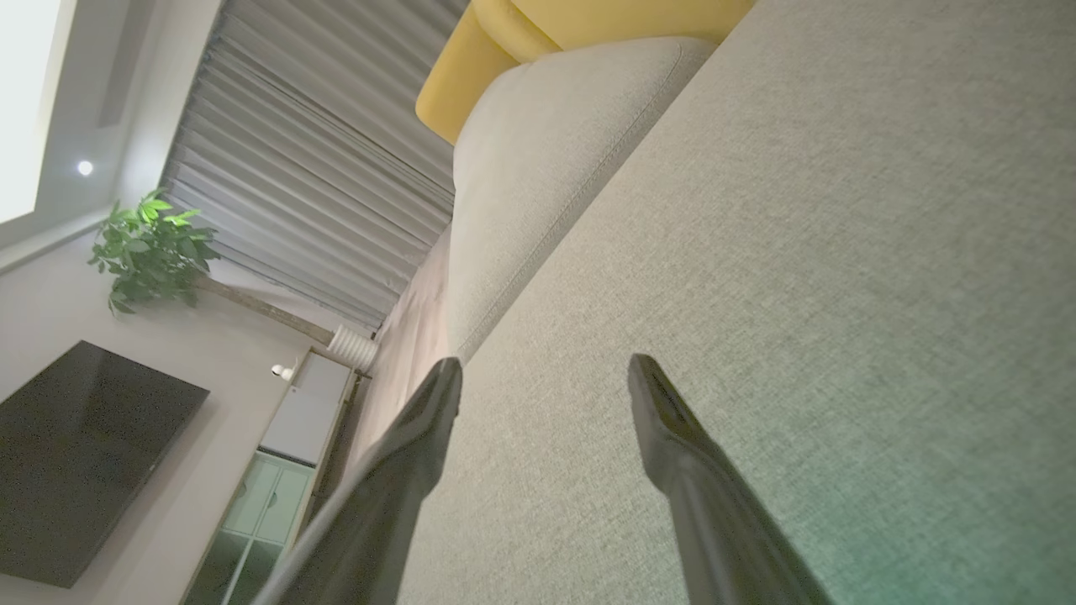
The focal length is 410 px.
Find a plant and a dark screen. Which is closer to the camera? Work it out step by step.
Plant: pixel (152, 253), depth ~ 263.1 cm
Dark screen: pixel (76, 455), depth ~ 185.1 cm
Depths: 185.1 < 263.1
Answer: dark screen
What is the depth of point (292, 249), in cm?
363.5
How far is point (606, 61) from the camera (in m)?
0.605
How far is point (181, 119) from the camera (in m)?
2.986
